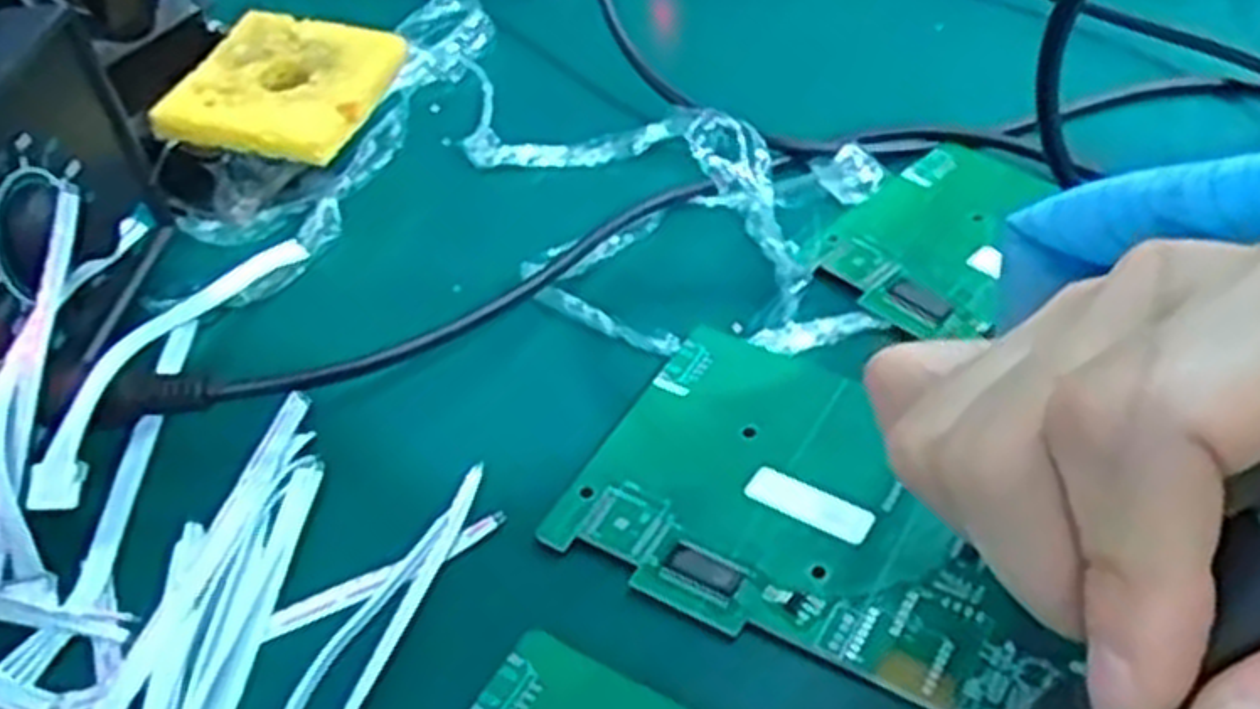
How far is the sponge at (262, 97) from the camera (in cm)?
40.6
